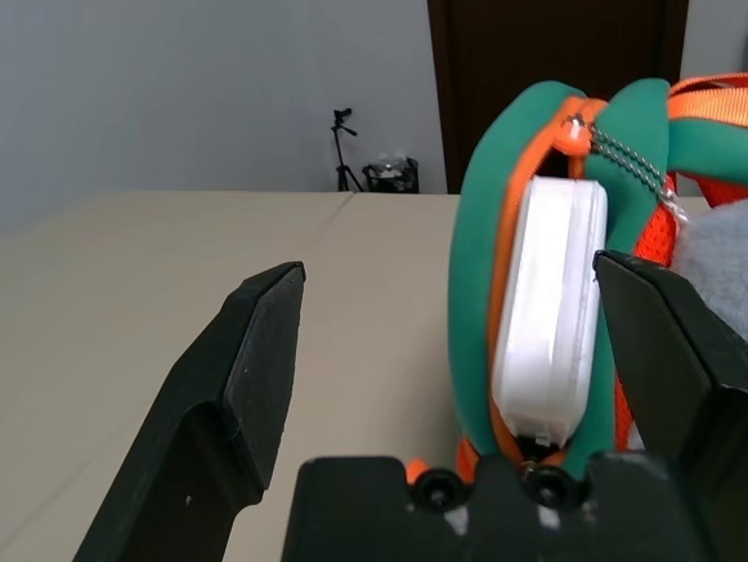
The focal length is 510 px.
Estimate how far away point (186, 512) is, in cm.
7.2
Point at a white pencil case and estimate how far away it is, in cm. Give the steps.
Location: (542, 369)
Edge pixels: (533, 438), (564, 180)
Size in pixels = sqrt((564 - 533)^2 + (438 - 180)^2) = 260 px
True size: about 10.0 cm
Depth = focal length * true size / size in pixels = 510 * 10.0 / 260 = 19.6 cm
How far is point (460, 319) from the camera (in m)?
0.218
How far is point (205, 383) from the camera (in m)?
0.078
